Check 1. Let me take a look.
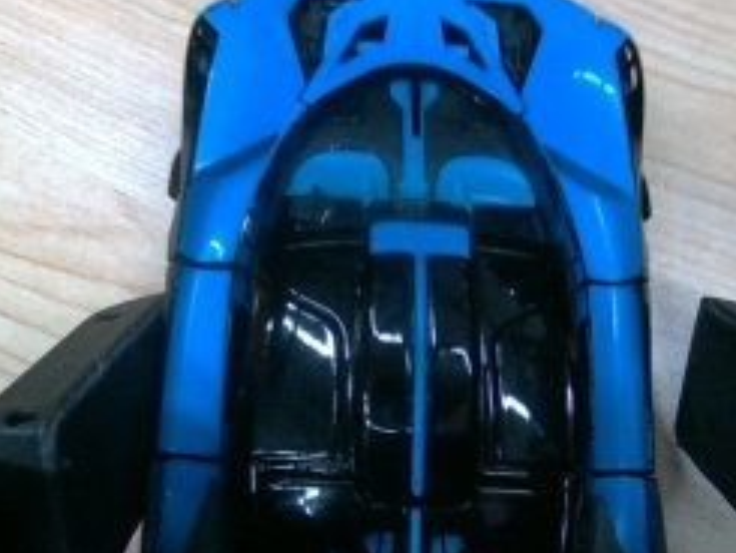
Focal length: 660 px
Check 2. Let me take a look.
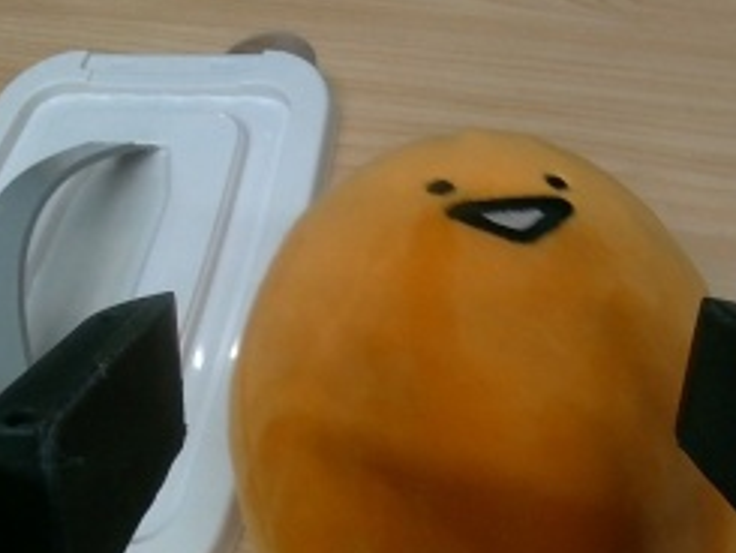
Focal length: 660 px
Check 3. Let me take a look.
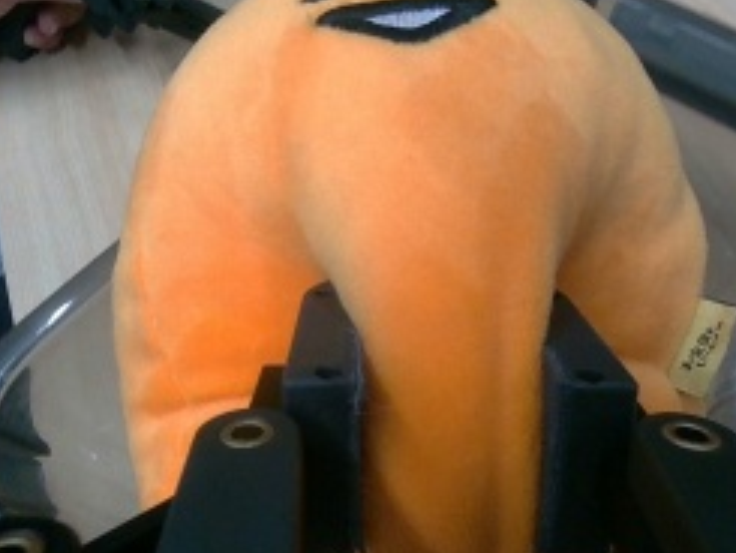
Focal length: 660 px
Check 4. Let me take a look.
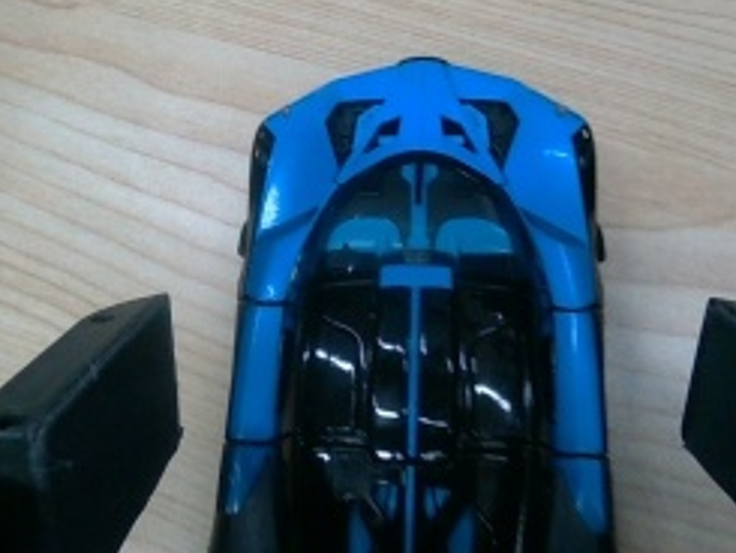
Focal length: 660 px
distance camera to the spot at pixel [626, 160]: 150mm.
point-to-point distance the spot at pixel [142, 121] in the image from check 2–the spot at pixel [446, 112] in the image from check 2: 140mm.
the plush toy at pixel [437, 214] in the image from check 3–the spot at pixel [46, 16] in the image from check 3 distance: 387mm.
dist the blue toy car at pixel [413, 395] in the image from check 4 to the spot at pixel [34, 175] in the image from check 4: 124mm.
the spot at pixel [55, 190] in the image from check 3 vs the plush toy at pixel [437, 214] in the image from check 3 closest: The plush toy at pixel [437, 214] in the image from check 3.
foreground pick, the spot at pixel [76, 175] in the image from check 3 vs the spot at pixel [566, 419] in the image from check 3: The spot at pixel [566, 419] in the image from check 3.
